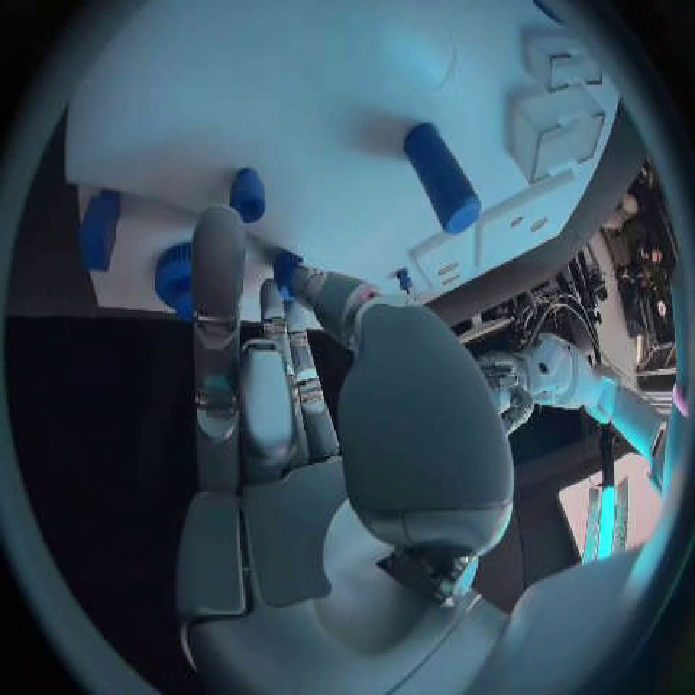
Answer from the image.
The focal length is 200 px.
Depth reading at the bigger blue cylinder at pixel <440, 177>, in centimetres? 5.2cm
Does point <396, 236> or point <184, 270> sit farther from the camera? point <396, 236>
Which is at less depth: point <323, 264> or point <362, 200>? point <362, 200>
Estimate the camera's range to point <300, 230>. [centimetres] 9.9cm
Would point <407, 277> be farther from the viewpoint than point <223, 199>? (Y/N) Y
